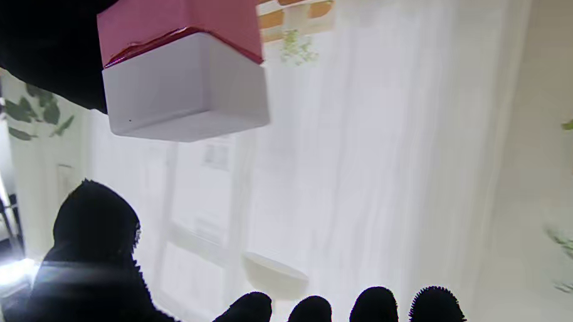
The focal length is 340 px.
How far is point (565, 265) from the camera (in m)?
0.348
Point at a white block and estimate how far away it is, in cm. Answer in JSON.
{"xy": [186, 91], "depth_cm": 13.4}
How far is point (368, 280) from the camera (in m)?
0.470
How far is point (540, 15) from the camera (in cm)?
34.0
